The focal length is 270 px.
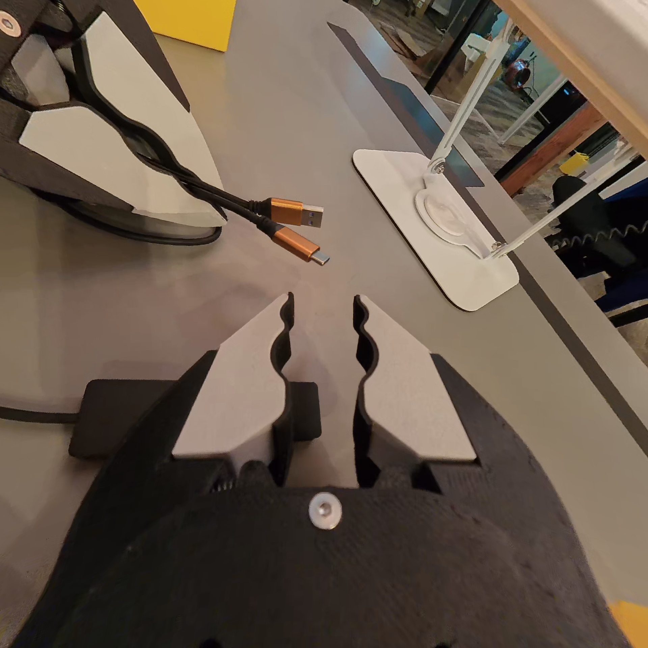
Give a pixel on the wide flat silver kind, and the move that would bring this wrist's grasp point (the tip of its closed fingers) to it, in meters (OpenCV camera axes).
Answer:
(310, 217), offset (-0.008, -0.046, 0.003)

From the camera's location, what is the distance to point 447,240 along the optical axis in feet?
1.009

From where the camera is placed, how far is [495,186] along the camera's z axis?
0.478 meters

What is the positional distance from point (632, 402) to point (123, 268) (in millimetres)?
549

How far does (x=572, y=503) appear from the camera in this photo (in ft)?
0.725

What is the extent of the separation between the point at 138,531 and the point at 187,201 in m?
0.153

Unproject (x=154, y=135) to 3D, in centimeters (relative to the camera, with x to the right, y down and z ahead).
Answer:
(-8.2, -9.1, 13.2)

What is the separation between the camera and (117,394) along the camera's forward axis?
11.9 centimetres

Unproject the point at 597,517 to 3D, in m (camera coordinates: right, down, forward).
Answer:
(0.227, 0.161, 0.226)

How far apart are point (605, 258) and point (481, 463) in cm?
175.4

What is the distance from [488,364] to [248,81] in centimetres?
38.0

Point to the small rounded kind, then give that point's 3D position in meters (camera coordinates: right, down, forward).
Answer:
[320,259], at (-0.002, -0.031, 0.129)

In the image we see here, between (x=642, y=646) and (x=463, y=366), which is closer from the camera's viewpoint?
(x=642, y=646)

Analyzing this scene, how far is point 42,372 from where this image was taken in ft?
0.392

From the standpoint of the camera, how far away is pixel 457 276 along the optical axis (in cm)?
29.1

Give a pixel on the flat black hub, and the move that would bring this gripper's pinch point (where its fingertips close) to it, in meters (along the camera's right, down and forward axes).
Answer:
[105, 417], offset (-0.092, 0.054, -0.039)

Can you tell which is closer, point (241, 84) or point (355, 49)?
point (241, 84)

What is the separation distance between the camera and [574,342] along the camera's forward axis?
0.346m

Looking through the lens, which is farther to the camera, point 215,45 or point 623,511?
point 215,45

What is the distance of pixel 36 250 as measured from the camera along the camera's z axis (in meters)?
0.139
